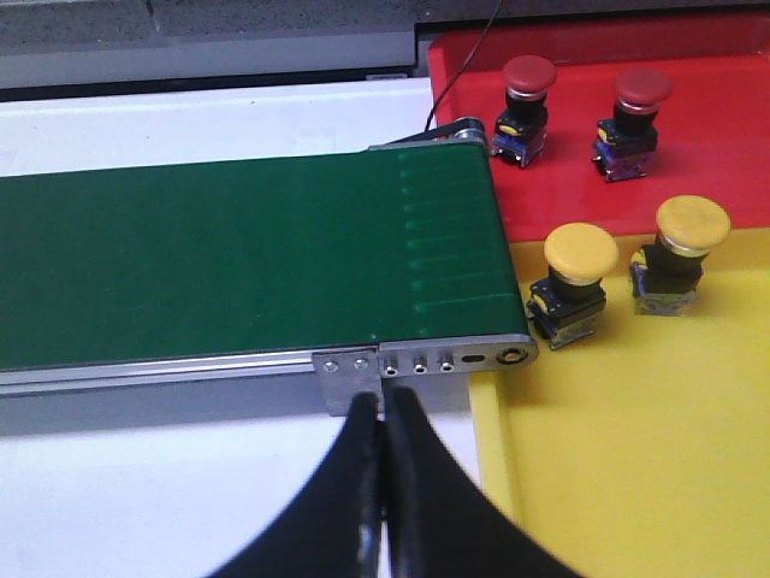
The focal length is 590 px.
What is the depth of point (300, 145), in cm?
50.8
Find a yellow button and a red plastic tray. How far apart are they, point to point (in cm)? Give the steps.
Yellow button: pixel (581, 249), depth ≈ 31.5 cm
Red plastic tray: pixel (712, 125), depth ≈ 48.4 cm
Offset across the image ≈ 19.5 cm
Depth offset = 48.4 - 31.5 = 16.9 cm
Straight-line distance = √(offset across the image² + depth offset²) = √(19.5² + 16.9²) = 25.8 cm
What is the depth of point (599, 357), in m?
0.36
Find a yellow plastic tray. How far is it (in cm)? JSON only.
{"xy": [623, 446], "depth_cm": 32.6}
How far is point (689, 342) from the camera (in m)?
0.36
